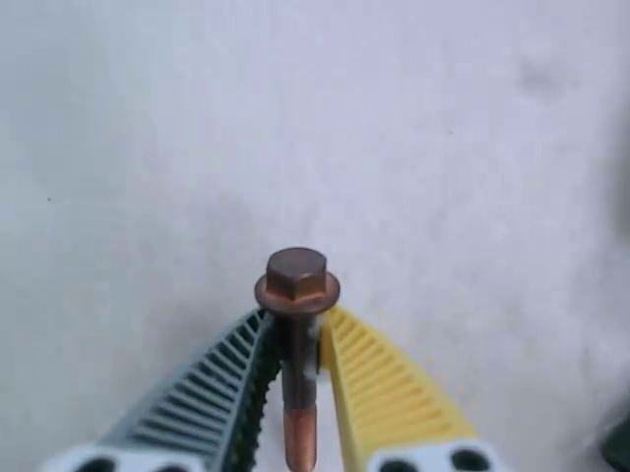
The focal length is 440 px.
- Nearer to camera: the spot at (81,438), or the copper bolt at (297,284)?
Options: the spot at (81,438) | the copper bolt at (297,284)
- the copper bolt at (297,284)
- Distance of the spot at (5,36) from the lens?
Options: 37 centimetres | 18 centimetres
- 18 centimetres
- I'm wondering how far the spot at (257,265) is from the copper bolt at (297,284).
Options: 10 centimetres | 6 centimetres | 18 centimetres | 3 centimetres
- 6 centimetres
